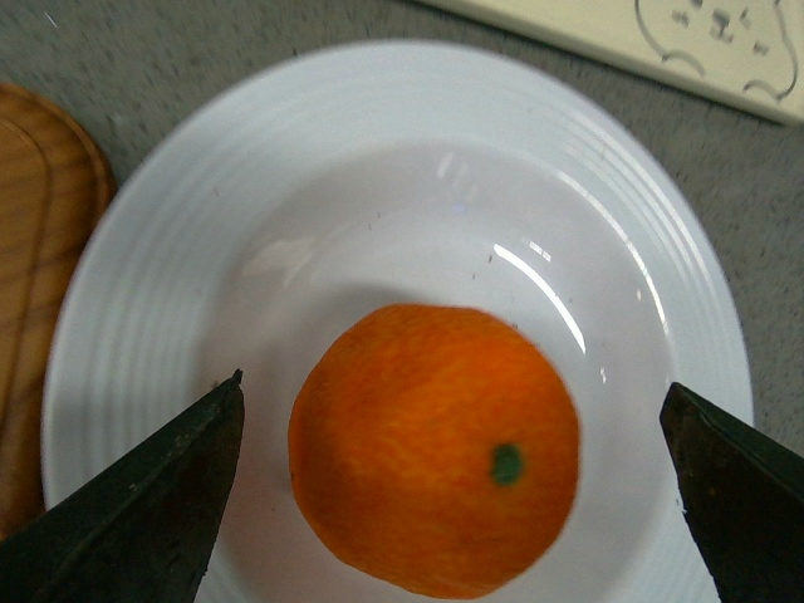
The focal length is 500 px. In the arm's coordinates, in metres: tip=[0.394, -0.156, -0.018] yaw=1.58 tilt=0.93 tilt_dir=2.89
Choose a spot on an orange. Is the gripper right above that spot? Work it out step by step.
Orange: at (434, 430)
Spot straight below the gripper: (452, 399)
Error right in the picture: about -0.006 m
Error up in the picture: about -0.006 m
Picture right, in the arm's axes = (cos(yaw), sin(yaw)) = (cos(1.58), sin(1.58)) = (-0.009, 1.000)
Picture up, in the arm's axes = (-sin(yaw), cos(yaw)) = (-1.000, -0.009)
Move = error right * picture right + error up * picture up = -0.006 * (-0.009, 1.000) + (-0.006) * (-1.000, -0.009) = (0.006, -0.006) m
Goal = tip + move = (0.394, -0.156) + (0.006, -0.006) = (0.400, -0.162) m
Length of the move = sqrt(0.006^2 + (-0.006)^2) = 0.008 m
Lined up (within 0.02 m)? 0.008 < 0.02, so yes
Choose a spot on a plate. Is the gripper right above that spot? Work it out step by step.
Plate: at (364, 176)
Spot straight below the gripper: (452, 399)
Error right in the picture: about -0.011 m
Error up in the picture: about 0.073 m
Picture right, in the arm's axes = (cos(yaw), sin(yaw)) = (cos(1.58), sin(1.58)) = (-0.009, 1.000)
Picture up, in the arm's axes = (-sin(yaw), cos(yaw)) = (-1.000, -0.009)
Move = error right * picture right + error up * picture up = -0.011 * (-0.009, 1.000) + 0.073 * (-1.000, -0.009) = (-0.073, -0.012) m
Goal = tip + move = (0.394, -0.156) + (-0.073, -0.012) = (0.321, -0.168) m
Length of the move = sqrt((-0.073)^2 + (-0.012)^2) = 0.074 m
Lined up (within 0.02 m)? 0.074 >= 0.02, so no
